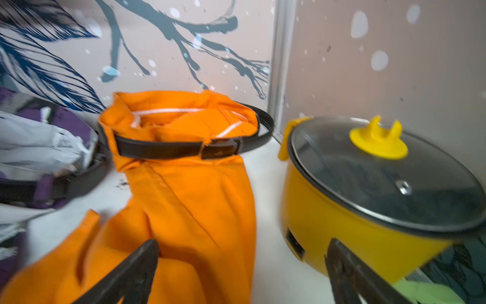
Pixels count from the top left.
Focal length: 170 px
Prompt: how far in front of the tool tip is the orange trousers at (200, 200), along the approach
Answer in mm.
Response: Estimated 109 millimeters.

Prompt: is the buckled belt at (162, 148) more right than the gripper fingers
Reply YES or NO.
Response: NO.

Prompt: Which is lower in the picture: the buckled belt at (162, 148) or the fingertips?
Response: The fingertips are lower in the picture.

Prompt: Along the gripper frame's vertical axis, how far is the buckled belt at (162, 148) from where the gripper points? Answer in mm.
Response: For the arm to point straight at the buckled belt at (162, 148), its up/down shift in the gripper frame is 35 millimeters down.

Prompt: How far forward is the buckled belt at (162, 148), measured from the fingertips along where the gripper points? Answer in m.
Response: The buckled belt at (162, 148): 0.187 meters.

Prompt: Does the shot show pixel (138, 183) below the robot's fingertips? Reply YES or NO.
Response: NO.

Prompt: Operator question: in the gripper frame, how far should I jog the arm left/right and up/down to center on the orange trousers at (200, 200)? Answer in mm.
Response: The sideways and vertical offset from the gripper's axis to the orange trousers at (200, 200) is 55 millimeters to the left and 67 millimeters down.

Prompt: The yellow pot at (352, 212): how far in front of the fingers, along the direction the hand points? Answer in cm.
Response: It's 3.1 centimeters.

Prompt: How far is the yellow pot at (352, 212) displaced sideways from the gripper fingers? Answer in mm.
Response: 81 millimeters to the right to line up with the yellow pot at (352, 212).

